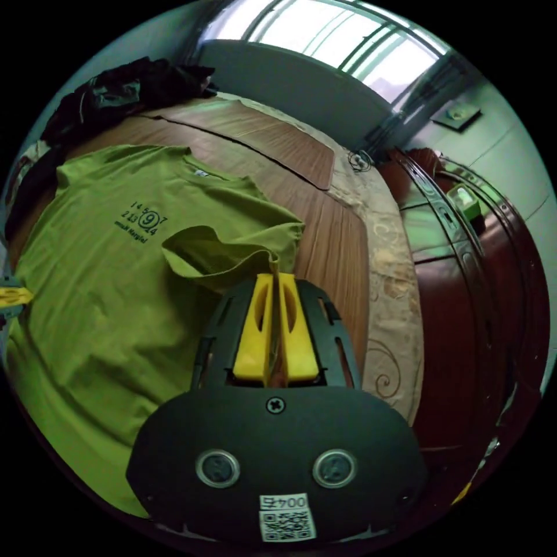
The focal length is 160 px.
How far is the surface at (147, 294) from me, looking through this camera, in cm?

That's 18.3 centimeters.

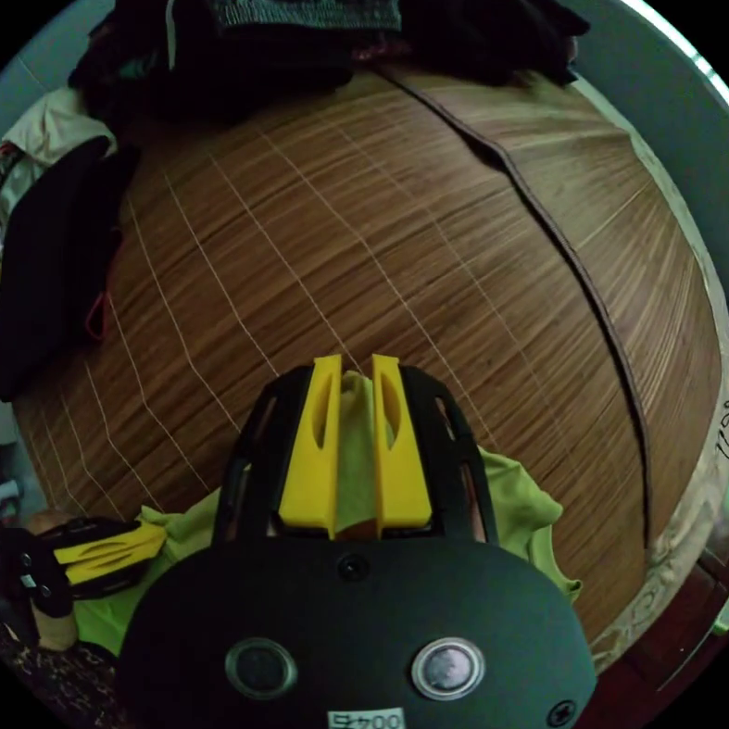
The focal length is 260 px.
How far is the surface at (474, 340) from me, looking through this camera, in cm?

That's 20.2 centimeters.

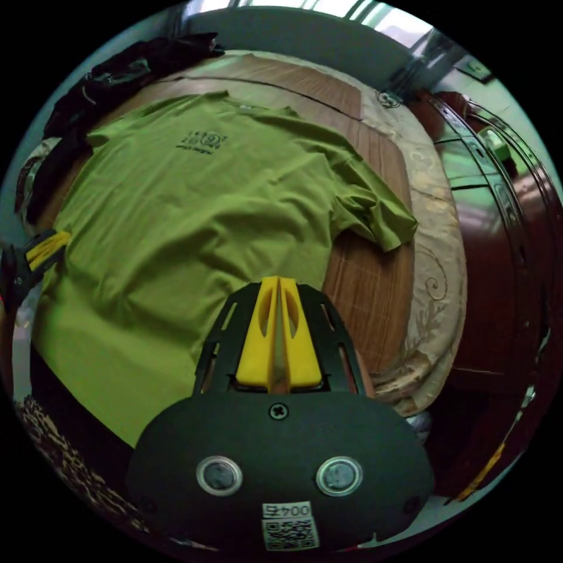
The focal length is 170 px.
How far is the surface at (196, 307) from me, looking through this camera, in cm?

That's 19.8 centimeters.

